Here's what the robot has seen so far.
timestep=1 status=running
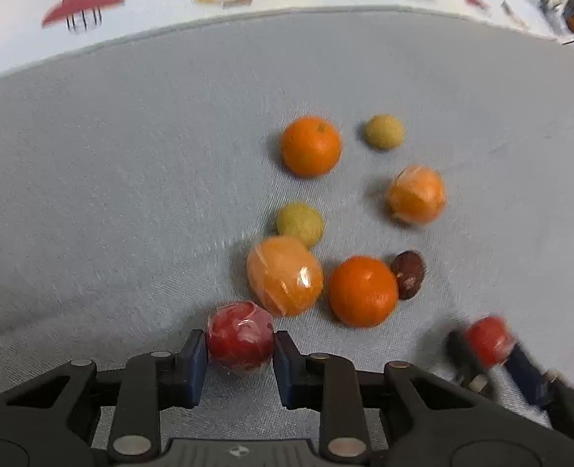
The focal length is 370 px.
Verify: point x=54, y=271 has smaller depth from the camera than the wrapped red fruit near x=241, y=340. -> no
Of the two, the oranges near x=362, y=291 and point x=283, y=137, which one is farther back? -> point x=283, y=137
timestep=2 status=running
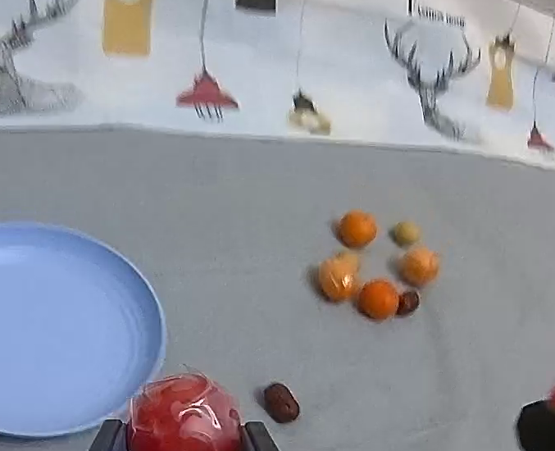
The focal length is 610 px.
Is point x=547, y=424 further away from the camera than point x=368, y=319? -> no
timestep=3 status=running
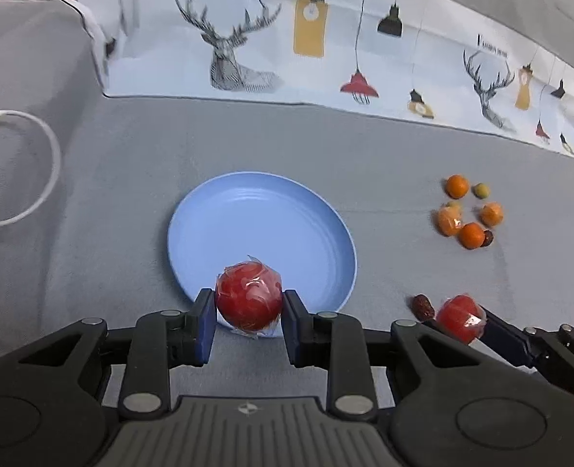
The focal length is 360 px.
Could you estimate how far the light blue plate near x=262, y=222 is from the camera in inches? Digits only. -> 15.7
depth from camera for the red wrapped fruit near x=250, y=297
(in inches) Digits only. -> 5.3
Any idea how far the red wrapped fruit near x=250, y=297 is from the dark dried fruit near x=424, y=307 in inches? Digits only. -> 11.9
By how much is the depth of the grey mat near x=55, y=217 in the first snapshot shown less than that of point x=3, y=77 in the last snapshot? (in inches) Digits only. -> 2.1
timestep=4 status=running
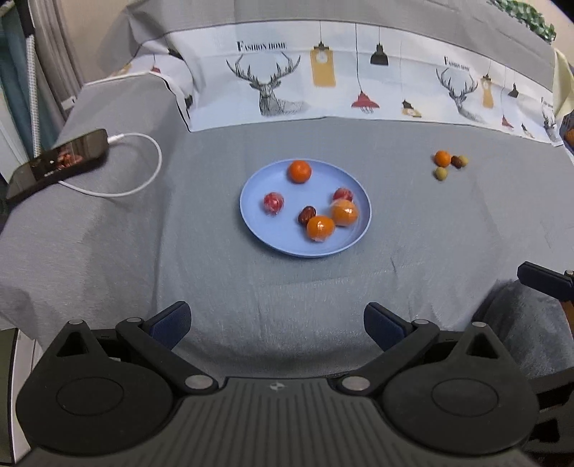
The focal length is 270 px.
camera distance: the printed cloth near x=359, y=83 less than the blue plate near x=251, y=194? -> no
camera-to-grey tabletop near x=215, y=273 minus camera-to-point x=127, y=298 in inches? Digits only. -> 4.1
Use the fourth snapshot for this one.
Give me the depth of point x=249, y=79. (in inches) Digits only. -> 22.8
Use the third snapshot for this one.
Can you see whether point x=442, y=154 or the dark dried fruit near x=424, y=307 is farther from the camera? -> point x=442, y=154
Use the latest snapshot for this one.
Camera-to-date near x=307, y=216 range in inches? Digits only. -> 14.9
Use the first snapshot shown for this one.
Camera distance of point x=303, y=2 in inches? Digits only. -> 12.5
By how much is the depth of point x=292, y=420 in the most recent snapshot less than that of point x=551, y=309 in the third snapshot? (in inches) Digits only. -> 15.6
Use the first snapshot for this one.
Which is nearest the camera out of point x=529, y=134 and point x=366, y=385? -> point x=366, y=385
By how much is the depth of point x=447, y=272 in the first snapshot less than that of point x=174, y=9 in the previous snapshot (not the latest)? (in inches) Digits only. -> 10.7
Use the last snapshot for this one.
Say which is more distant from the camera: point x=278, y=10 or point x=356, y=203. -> point x=278, y=10
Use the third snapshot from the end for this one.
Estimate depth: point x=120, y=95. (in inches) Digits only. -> 26.9
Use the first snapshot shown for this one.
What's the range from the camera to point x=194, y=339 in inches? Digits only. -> 4.9
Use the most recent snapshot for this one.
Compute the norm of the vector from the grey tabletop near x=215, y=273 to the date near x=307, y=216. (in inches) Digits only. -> 5.9
